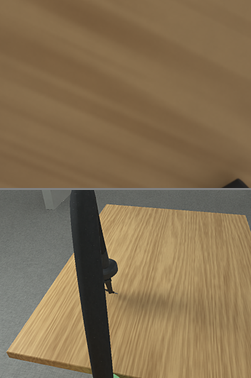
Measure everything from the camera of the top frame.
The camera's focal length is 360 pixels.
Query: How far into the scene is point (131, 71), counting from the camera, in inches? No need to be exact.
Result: 3 in
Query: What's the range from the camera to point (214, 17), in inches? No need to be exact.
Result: 3 in
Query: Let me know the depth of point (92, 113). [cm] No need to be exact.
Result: 8 cm
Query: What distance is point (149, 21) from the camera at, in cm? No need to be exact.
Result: 8 cm
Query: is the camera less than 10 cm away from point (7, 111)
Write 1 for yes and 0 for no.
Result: 1
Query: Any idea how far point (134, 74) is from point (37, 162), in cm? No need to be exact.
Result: 3 cm
